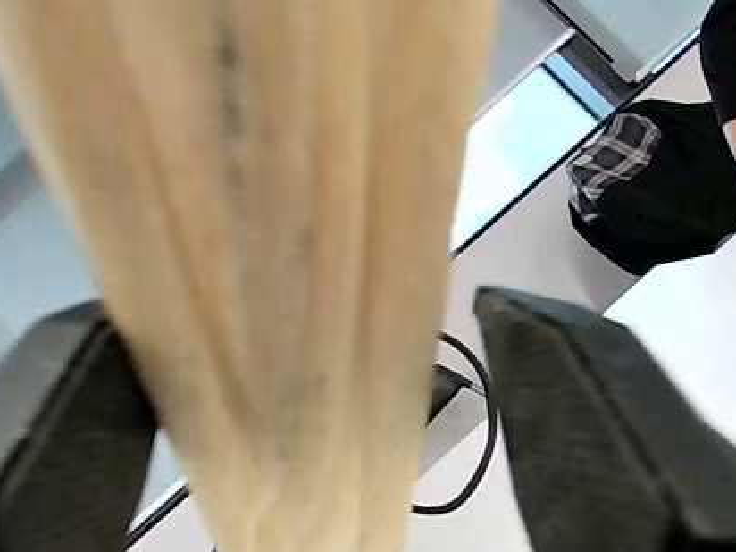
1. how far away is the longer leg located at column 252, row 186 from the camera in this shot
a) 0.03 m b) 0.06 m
b
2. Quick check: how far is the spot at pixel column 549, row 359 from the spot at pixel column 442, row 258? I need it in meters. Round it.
0.02 m
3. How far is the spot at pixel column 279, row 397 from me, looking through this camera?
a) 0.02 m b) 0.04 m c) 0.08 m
c
